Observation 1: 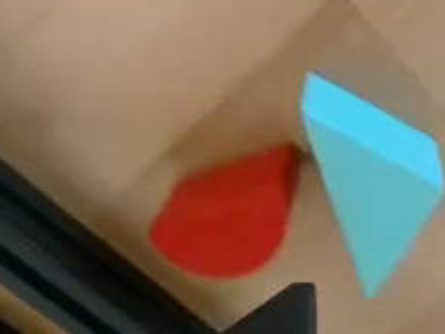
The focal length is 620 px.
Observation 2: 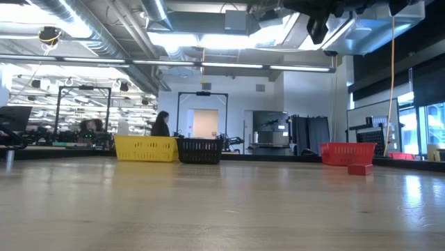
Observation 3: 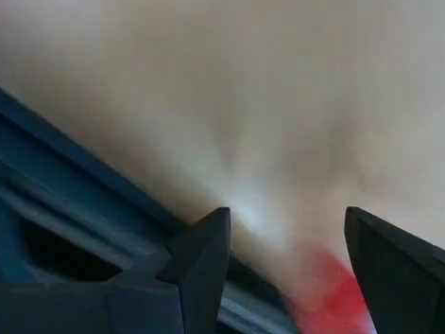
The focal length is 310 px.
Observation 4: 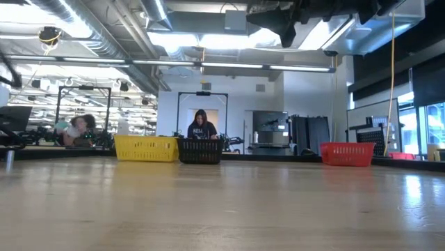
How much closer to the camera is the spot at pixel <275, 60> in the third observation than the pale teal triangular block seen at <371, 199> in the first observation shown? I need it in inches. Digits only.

2.9

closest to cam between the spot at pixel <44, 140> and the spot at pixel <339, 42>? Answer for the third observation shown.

spot at pixel <339, 42>

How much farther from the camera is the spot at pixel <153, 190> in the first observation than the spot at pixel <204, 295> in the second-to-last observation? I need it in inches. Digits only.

4.8

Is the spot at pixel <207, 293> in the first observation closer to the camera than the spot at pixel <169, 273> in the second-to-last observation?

no

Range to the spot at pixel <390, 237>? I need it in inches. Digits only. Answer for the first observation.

6.4

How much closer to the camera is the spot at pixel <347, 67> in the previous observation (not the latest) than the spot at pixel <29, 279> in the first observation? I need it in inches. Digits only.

4.7

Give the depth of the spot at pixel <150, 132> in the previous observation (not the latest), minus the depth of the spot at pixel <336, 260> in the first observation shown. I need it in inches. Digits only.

-3.6

